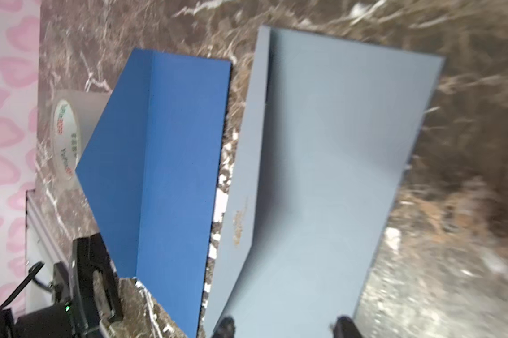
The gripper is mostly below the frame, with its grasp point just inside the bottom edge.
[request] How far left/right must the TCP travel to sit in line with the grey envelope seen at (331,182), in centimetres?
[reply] Maybe 2.5 centimetres to the right.
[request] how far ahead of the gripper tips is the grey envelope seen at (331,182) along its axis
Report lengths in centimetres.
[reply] Around 8.2 centimetres forward.
